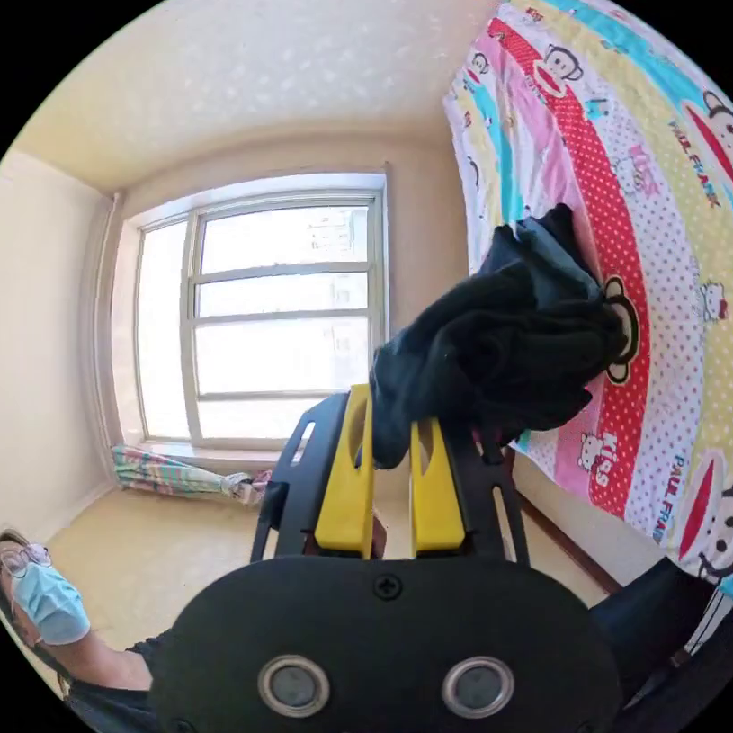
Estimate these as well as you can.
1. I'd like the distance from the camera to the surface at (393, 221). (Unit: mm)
1222 mm.
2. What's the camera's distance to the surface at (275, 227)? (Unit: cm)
145.0 cm.
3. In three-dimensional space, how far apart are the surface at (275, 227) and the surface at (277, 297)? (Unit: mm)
467 mm.
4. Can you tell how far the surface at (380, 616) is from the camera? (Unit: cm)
3.4 cm.
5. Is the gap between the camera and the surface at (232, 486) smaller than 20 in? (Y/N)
N.
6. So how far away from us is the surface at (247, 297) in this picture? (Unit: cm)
147.2 cm.
